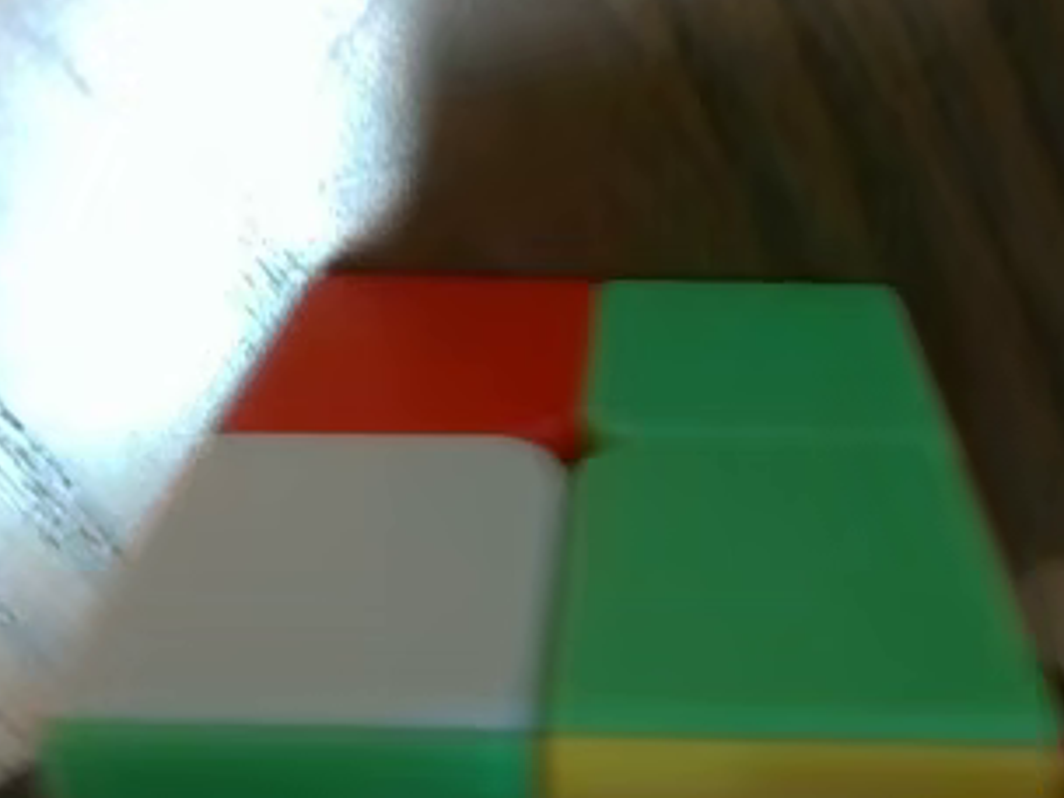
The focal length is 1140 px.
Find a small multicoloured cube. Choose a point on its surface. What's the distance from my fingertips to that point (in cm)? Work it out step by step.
Where the fingertips would meet: at (586, 709), depth ≈ 9.5 cm
Small multicoloured cube: at (561, 666), depth ≈ 5.6 cm
Forward = object depth - fingertip depth = 5.6 - 9.5 = -3.9 cm
Right of the fingertips ≈ -0.1 cm
Down from the fingertips ≈ -1.6 cm
Total distance = √(forward² + right² + down²) = √((-3.9)² + (-0.1)² + (-1.6)²) = 4.2 cm
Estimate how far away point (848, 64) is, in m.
0.087
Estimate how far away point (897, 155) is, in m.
0.090
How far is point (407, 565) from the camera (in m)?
0.063
